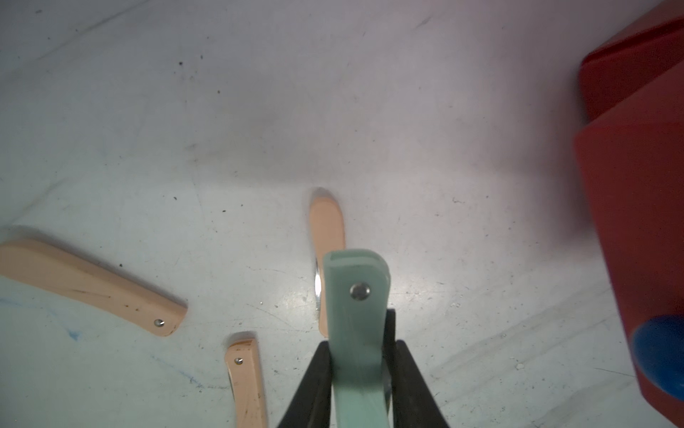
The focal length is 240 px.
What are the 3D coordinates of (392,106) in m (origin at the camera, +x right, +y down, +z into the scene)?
(0.027, -0.066, 0.157)

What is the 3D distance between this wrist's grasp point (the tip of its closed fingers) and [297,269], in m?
0.09

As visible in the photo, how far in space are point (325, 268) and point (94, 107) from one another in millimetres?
160

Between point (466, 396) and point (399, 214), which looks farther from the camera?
point (466, 396)

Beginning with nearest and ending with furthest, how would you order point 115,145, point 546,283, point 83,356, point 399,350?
point 399,350 < point 115,145 < point 83,356 < point 546,283

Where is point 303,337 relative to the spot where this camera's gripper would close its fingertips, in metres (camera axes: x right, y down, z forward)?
(-0.037, 0.038, 0.089)

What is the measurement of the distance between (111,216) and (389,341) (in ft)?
0.57

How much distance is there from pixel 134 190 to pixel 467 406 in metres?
0.32

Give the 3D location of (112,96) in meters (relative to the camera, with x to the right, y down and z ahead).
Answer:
(-0.131, -0.060, 0.131)

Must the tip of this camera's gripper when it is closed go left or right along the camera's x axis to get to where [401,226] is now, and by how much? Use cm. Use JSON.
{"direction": "right", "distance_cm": 3.7}

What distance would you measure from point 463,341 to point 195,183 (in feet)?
0.79

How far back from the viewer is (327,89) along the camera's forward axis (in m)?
0.15

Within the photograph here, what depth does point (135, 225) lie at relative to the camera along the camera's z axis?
0.15 meters

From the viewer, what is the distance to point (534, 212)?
194mm

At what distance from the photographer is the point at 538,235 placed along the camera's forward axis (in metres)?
0.20

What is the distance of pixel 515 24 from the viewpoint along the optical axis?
0.518 feet

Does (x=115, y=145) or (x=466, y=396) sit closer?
(x=115, y=145)

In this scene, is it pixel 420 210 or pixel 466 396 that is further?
pixel 466 396

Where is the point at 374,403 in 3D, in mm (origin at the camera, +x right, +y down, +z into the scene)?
(8, 62, 84)

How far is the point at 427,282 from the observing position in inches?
7.58

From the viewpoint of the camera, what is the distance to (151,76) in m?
0.13

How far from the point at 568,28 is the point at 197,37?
0.24 metres

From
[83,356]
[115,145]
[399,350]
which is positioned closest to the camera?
[399,350]

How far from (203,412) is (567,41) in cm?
36.9

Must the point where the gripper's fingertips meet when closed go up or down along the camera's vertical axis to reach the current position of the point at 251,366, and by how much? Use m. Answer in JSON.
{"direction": "down", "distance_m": 0.052}

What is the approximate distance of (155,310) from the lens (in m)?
0.15

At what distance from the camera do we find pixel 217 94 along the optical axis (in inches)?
5.47
